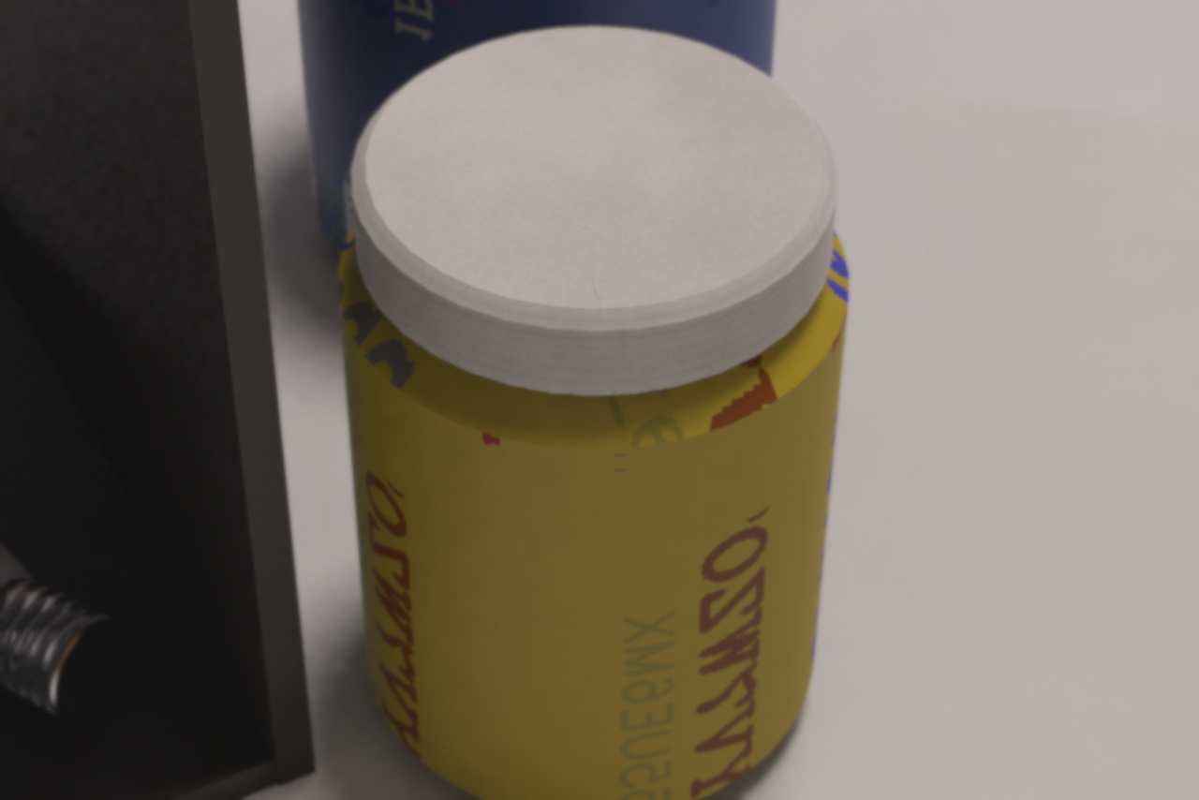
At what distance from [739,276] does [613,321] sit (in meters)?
0.02

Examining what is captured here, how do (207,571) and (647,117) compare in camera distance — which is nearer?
(647,117)

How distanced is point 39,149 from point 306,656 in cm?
9.2

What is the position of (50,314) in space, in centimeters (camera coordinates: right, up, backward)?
(-9.5, 1.5, -45.7)

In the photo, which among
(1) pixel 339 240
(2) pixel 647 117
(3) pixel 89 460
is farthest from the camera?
(1) pixel 339 240

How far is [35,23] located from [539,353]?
105mm

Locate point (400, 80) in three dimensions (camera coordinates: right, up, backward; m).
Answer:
(-0.034, 0.054, -0.449)

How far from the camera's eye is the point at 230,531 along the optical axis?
381 millimetres

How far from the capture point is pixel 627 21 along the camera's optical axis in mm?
436

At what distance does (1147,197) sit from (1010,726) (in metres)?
0.14

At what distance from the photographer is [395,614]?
0.39 metres

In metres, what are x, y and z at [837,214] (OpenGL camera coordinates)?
(0.046, 0.036, -0.513)

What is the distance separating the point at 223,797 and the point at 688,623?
0.08m

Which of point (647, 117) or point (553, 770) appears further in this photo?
point (553, 770)

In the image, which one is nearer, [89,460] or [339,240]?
[89,460]

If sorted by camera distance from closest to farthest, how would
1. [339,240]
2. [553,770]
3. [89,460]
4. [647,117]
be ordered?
[647,117]
[553,770]
[89,460]
[339,240]

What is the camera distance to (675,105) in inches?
14.41

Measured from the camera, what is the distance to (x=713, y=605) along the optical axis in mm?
371

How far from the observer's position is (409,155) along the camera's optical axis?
0.36m

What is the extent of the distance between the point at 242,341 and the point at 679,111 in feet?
0.23

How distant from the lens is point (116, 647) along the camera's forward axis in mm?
403

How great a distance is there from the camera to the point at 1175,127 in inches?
21.05

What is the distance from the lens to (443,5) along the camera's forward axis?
434mm
